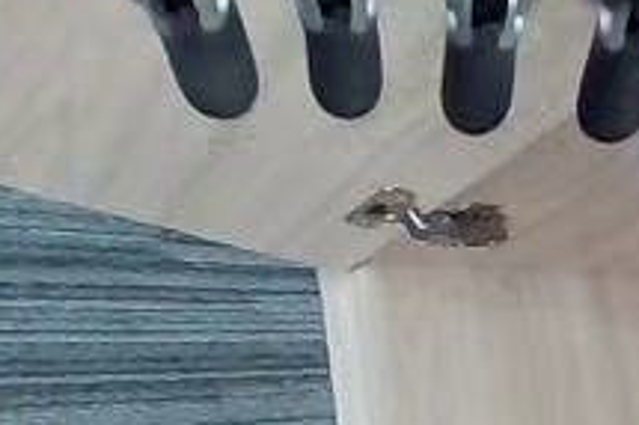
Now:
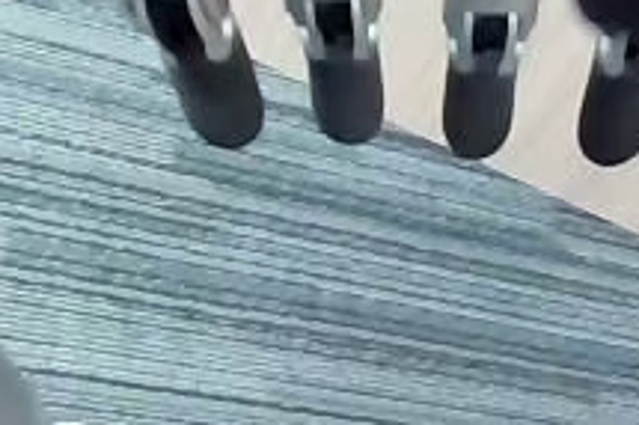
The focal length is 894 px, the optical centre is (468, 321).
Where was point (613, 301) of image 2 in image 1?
[228, 300]
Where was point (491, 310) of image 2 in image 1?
[104, 332]
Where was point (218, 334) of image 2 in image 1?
out of view
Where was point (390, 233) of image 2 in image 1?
out of view
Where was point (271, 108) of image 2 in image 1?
out of view
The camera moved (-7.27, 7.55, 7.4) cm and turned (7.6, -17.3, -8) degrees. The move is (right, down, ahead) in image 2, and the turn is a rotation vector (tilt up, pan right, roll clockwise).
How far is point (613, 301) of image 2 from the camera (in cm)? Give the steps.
In image 1: (228, 300)
Lens distortion: small
With the camera's turn undone = (228, 300) rotated by (-7.6, 17.3, 8) degrees = (499, 405)
Shift in x = 499 - 613 = -114 px
Pixels from centre = 499 - 468 = 31 px
Depth = (focal length · move right - pixels from centre · move ahead) / shift = (894 · (-7.27) - 31 · 7.4) / (-114) = (-6499.38 - 229.4) / (-114) = -6728.78 / (-114) = 59.0 cm
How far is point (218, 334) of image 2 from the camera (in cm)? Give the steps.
In image 1: out of view, so can't triangulate
Depth ≈ 50.2 cm
